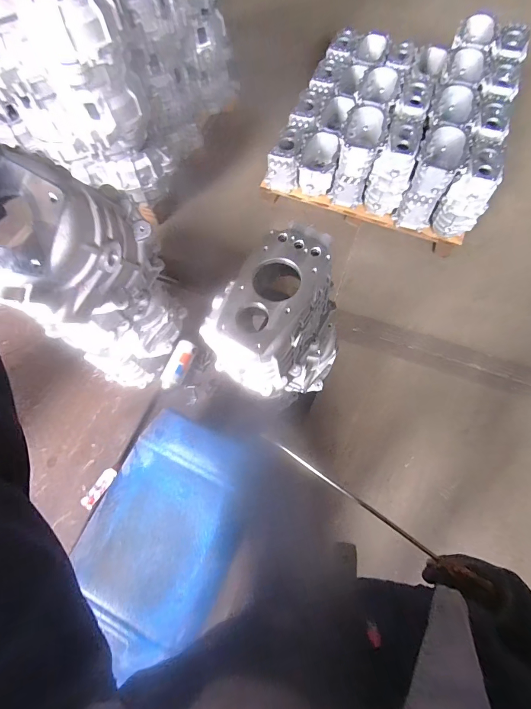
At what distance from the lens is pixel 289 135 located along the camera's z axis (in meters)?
1.56

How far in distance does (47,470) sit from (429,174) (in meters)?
1.62

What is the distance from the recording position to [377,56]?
1775 mm

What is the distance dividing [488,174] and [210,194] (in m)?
1.20

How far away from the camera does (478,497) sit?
155.6cm

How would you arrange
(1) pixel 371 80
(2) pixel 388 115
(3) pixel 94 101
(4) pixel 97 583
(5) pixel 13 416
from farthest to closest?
(1) pixel 371 80, (2) pixel 388 115, (3) pixel 94 101, (4) pixel 97 583, (5) pixel 13 416

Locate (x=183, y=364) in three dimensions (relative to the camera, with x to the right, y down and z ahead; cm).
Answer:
(-23.4, 2.8, 96.9)

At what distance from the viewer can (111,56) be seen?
106.5 cm

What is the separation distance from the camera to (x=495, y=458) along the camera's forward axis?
5.057ft

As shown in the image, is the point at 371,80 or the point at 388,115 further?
the point at 371,80

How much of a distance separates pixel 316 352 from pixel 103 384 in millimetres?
653

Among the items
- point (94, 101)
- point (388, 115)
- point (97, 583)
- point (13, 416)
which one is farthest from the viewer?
point (388, 115)

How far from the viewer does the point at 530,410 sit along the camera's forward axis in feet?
4.80

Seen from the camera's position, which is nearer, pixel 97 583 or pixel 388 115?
pixel 97 583

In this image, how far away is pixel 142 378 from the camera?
0.96 m

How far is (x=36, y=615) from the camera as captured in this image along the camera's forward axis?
0.17m

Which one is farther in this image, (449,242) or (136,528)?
(449,242)

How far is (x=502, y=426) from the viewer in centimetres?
152.5

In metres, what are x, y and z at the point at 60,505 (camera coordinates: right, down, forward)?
(-0.515, 0.380, 0.855)

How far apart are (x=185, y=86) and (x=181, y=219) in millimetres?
559

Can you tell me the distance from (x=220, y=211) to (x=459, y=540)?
191.6 centimetres

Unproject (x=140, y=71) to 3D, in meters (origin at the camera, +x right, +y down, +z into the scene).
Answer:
(-0.473, -1.072, 1.289)

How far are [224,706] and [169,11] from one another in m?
1.86
